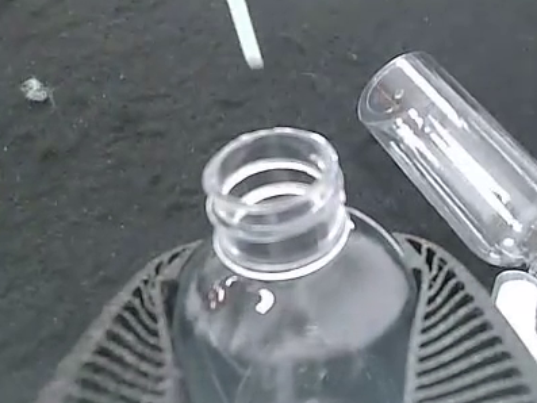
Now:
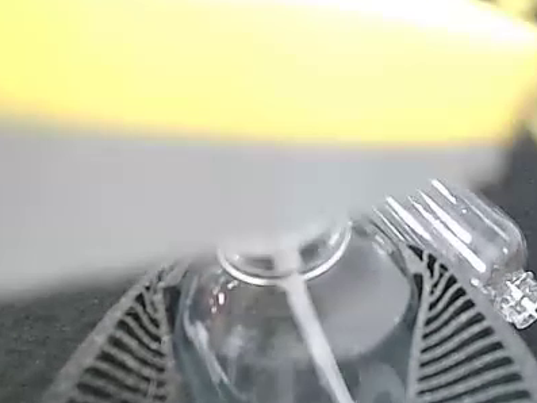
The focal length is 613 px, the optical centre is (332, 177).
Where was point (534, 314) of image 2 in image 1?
out of view
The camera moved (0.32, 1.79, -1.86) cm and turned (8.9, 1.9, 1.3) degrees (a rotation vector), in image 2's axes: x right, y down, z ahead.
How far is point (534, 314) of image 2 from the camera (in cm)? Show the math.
Same point in image 1: out of view, so can't triangulate
Depth by eye ~ 24.1 cm
